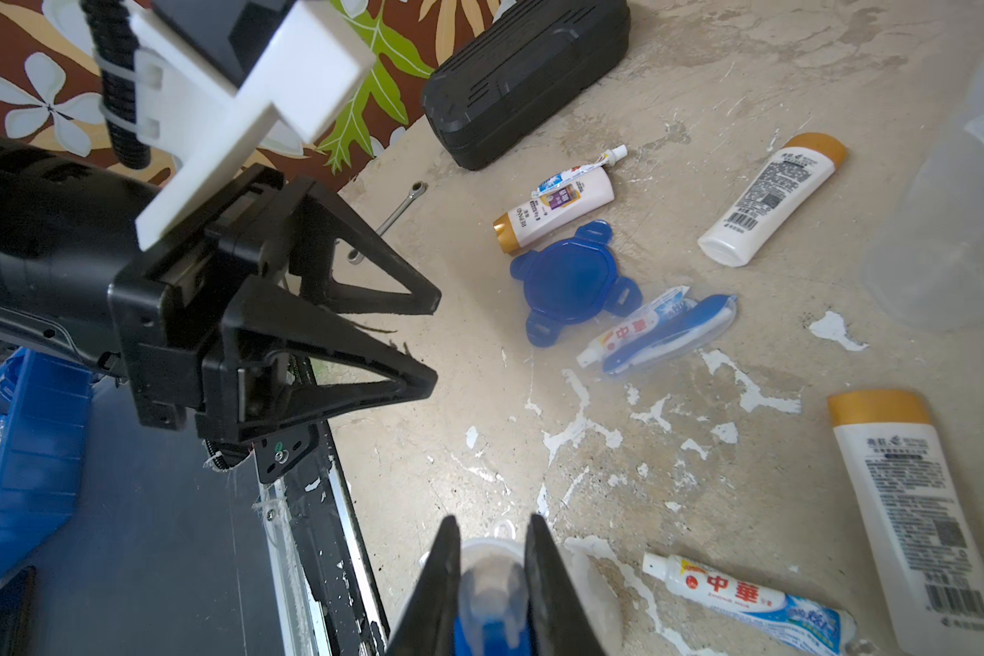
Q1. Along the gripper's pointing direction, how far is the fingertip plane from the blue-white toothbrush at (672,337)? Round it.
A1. About 0.18 m

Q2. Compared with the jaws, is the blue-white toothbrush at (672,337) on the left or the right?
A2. Right

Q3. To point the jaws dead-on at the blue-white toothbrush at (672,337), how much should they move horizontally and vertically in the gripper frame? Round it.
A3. 0.14 m right; 0.04 m down

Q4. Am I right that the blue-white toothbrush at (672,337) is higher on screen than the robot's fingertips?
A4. Yes

